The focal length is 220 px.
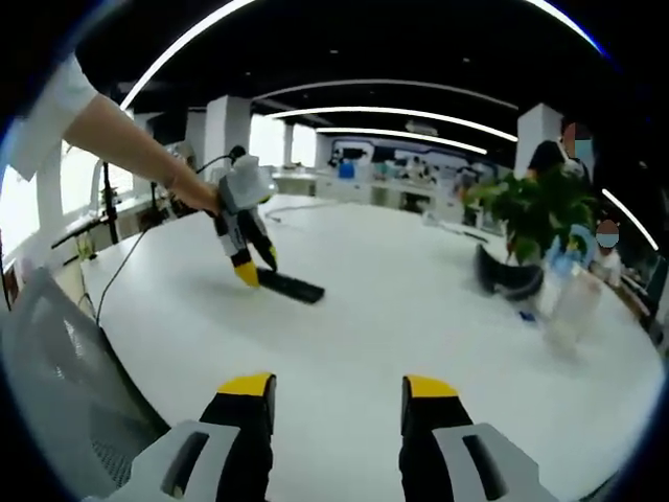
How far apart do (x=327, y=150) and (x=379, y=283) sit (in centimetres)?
522.2

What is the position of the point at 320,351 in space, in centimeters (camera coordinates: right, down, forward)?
(-1.8, 9.7, 24.7)

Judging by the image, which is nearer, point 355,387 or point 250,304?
point 355,387

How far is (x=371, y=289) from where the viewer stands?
380 mm

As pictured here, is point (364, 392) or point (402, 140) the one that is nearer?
point (364, 392)

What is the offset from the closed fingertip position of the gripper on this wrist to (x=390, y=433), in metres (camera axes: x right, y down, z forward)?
(0.038, 0.093, 0.028)

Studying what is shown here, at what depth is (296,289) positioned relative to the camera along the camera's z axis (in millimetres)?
343

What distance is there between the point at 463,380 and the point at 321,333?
0.623ft

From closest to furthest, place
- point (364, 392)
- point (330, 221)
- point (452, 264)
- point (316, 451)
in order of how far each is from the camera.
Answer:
point (316, 451) < point (364, 392) < point (452, 264) < point (330, 221)

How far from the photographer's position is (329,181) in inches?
105.78

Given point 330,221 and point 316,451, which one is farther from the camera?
point 330,221

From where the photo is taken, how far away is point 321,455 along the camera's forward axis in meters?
0.135

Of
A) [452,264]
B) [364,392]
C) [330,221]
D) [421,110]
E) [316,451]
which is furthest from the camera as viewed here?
[421,110]

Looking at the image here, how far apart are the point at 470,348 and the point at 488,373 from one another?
49 millimetres

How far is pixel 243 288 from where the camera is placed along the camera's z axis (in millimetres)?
351

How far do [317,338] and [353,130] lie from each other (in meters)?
5.407

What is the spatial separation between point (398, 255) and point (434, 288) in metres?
0.149

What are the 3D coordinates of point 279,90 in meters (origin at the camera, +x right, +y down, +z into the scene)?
(-0.957, -3.064, 2.782)

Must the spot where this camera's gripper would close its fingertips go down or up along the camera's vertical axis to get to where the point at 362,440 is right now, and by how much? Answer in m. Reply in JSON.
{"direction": "down", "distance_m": 0.094}

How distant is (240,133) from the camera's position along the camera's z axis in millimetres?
3017

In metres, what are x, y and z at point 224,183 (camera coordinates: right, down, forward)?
(-0.159, -0.122, 0.270)

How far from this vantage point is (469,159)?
12.551 feet

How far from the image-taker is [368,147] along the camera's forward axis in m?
4.528

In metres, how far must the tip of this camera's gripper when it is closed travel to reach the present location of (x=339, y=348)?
0.132

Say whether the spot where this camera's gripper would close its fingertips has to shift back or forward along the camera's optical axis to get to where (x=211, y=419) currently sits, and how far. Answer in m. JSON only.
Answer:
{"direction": "back", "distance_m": 0.066}

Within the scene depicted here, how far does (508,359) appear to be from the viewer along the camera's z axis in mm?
226

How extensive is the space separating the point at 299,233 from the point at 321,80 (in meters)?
3.439
